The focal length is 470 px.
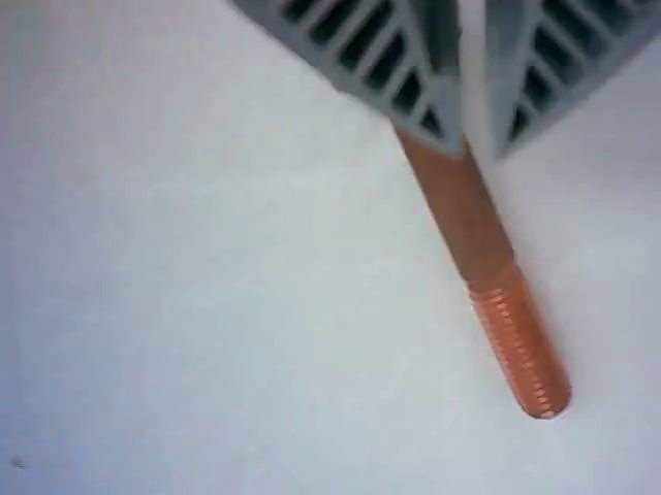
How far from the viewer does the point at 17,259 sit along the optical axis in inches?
6.59

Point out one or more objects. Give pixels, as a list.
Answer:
- copper bolt [494, 279]
- white sheet [208, 309]

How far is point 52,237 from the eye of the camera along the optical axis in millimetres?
170

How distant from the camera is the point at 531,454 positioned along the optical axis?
0.516ft

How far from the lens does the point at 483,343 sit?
167 mm

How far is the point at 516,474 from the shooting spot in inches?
6.12

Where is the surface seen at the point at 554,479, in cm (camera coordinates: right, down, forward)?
(7.7, 7.8, 15.4)

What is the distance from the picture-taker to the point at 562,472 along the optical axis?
6.10 inches

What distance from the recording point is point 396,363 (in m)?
0.16

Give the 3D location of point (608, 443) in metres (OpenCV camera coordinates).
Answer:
(0.097, 0.068, 0.158)

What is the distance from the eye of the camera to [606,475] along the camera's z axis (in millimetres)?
155
